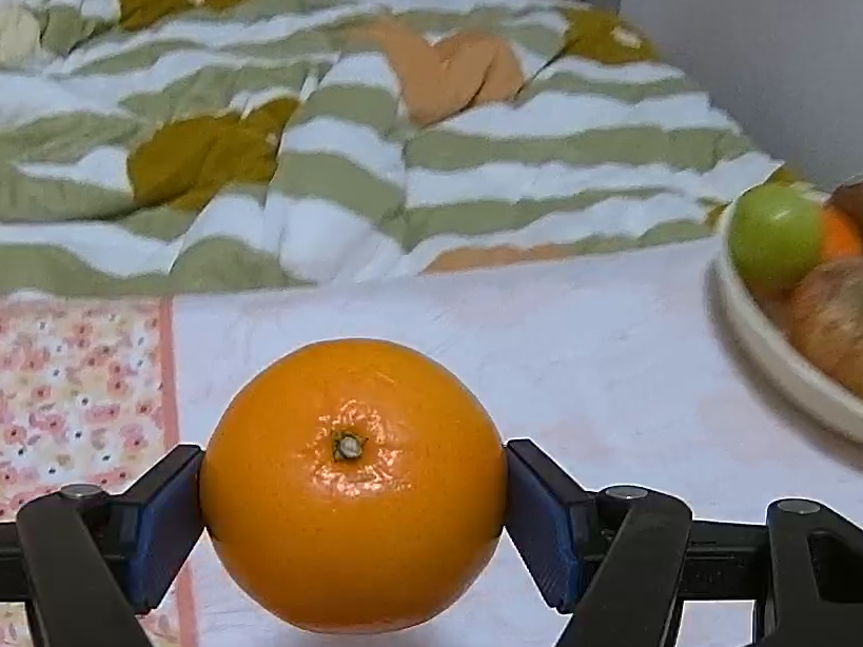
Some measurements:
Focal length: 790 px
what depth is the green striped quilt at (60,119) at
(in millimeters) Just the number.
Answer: 774
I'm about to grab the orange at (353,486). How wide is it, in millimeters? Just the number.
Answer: 53
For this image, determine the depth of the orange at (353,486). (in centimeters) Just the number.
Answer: 12.4
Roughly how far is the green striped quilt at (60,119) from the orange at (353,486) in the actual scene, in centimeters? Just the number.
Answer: 74.9
